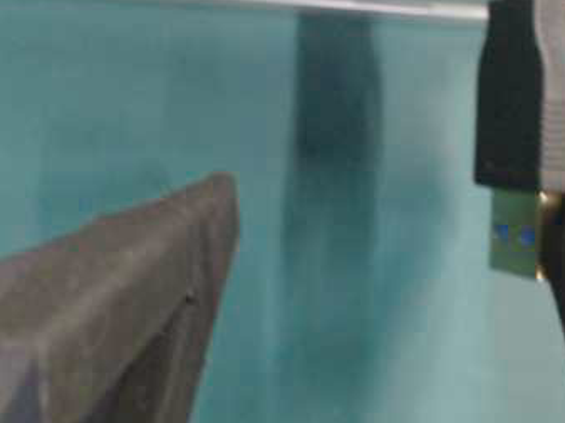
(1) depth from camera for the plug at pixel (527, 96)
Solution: About 14.8 cm.
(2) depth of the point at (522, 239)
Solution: Depth: 15.1 cm.
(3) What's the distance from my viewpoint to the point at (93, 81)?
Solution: 17.3 cm or so.
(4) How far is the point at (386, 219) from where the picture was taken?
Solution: It's about 17.7 cm away.
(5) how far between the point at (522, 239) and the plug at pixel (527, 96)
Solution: Straight line: 2.0 cm.
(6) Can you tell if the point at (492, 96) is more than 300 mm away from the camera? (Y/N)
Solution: N
